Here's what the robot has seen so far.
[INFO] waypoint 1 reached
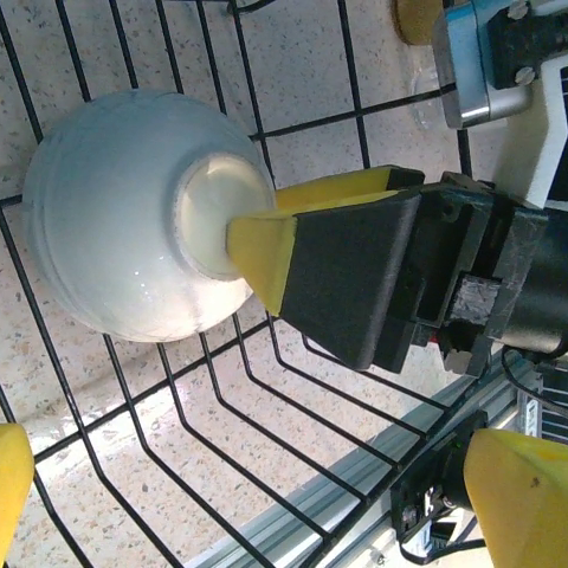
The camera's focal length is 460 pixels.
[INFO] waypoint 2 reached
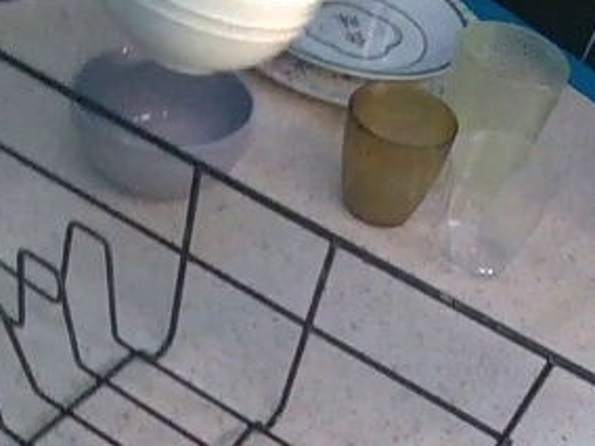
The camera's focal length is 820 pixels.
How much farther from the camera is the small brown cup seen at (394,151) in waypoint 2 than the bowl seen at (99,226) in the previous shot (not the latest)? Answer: 34.7 cm
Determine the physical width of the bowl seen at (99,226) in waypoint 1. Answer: 8.3 cm
